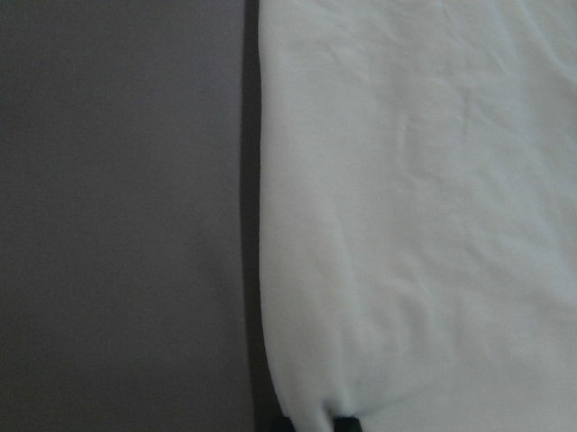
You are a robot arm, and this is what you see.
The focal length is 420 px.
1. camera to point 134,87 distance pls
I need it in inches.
Approximately 6.0 inches.
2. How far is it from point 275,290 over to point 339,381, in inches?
Estimated: 1.5 inches.
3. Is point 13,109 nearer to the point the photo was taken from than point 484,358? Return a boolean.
True
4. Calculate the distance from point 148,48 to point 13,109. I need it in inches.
It comes to 2.0 inches.
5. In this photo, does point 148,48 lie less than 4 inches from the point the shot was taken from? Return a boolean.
False
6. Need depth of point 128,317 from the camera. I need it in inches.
Roughly 5.5 inches from the viewpoint.
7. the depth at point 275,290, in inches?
Its depth is about 6.0 inches.
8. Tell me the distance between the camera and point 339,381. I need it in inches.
Looks like 5.8 inches.
